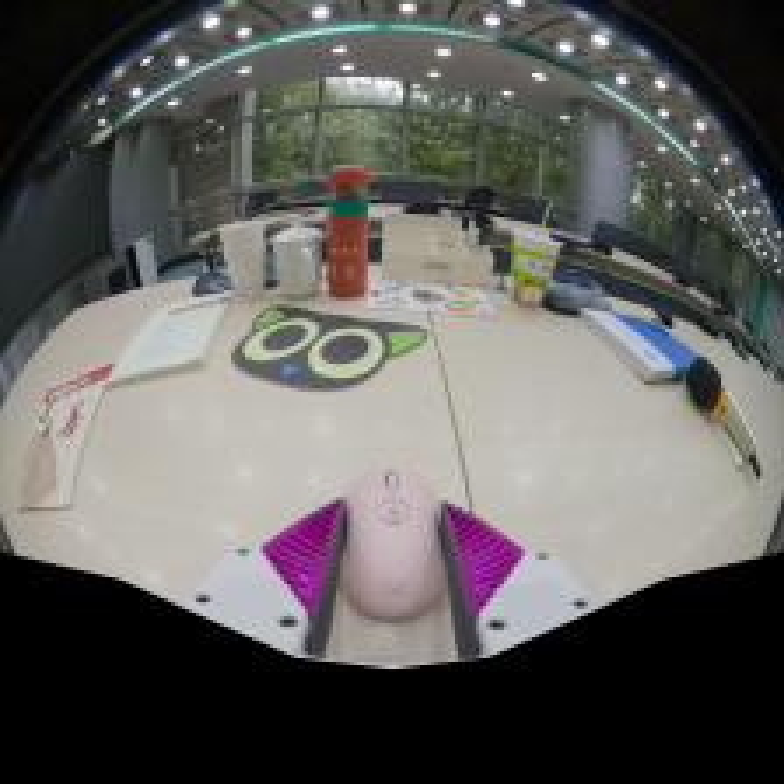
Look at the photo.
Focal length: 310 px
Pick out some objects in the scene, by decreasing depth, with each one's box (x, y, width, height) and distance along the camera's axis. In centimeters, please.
- beige storage box: [382, 214, 112, 73]; 56.5 cm
- colorful sticker sheet: [368, 280, 126, 38]; 49.3 cm
- white mug: [273, 220, 49, 78]; 41.8 cm
- white paper cup: [220, 220, 46, 84]; 40.2 cm
- red thermos bottle: [326, 164, 42, 134]; 37.0 cm
- white paper notebook: [108, 294, 123, 91]; 36.1 cm
- black cat-shaped mouse pad: [231, 308, 196, 84]; 35.6 cm

